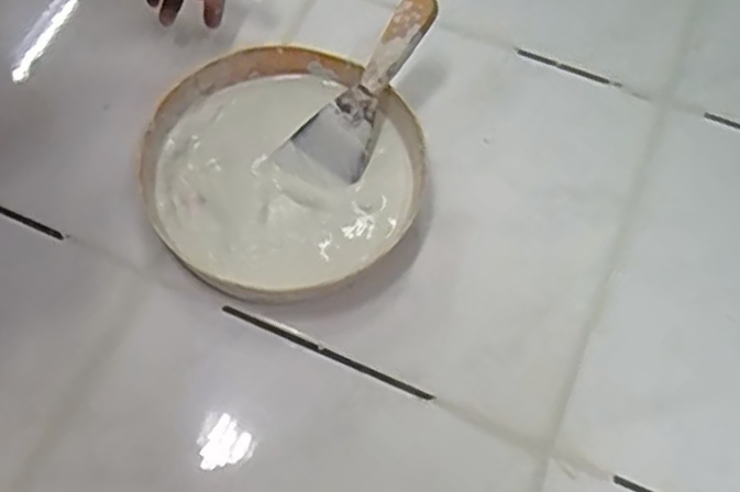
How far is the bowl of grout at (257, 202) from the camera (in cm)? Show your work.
Edges: (139, 173), (426, 173)
Physical size ≈ 21.2 cm
Size in pixels = 426 − 139 = 287 px
Focal length ≈ 760 px
Distance = focal length × physical size / size in pixels = 760 × 21.2 / 287 = 56.1 cm
